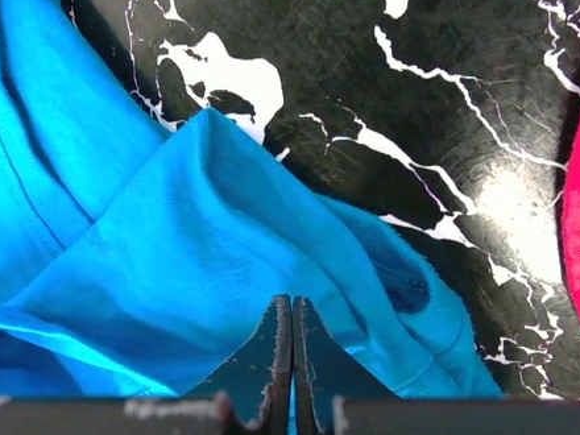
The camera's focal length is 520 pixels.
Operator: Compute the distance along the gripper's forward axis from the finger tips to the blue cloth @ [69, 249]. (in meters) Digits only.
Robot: 0.027
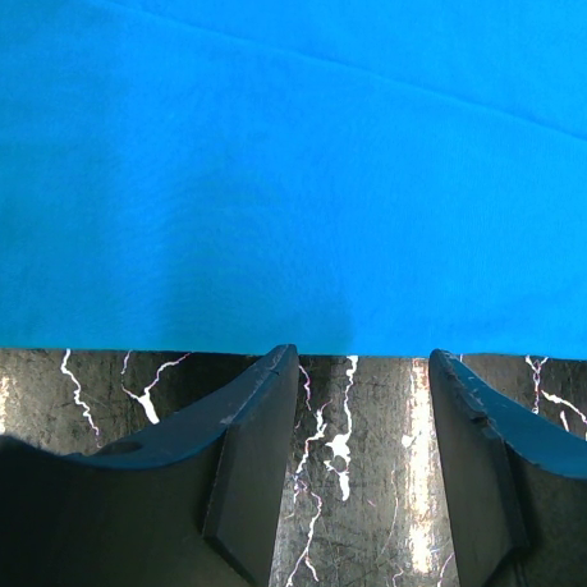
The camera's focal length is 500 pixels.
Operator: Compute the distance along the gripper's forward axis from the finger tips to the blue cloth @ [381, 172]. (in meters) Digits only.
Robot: 0.098
